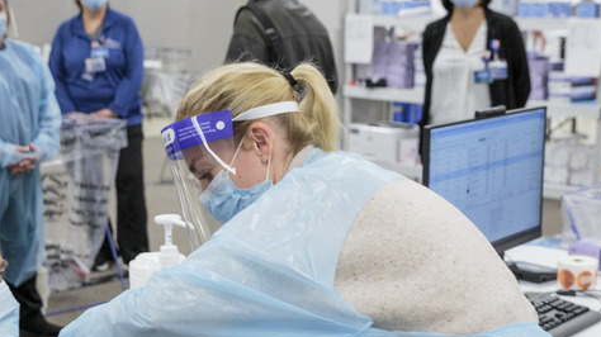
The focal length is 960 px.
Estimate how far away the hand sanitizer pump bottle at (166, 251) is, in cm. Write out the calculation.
Edges: (177, 214), (136, 288)
Actual size ~ 15.1 cm
Apparent size = sqrt((177 - 136)**2 + (288 - 214)**2) = 85 px
Distance = focal length * actual size / apparent size = 960 * 15.1 / 85 = 170.5 cm
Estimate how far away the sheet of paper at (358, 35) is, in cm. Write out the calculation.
Edges: (359, 13), (358, 64)
Actual size ~ 32.7 cm
Apparent size = sqrt((359 - 358)**2 + (64 - 13)**2) = 51 px
Distance = focal length * actual size / apparent size = 960 * 32.7 / 51 = 615.5 cm
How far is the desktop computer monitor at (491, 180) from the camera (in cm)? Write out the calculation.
Edges: (502, 112), (502, 254)
Actual size ~ 33.7 cm
Apparent size = 254 - 112 = 142 px
Distance = focal length * actual size / apparent size = 960 * 33.7 / 142 = 227.8 cm
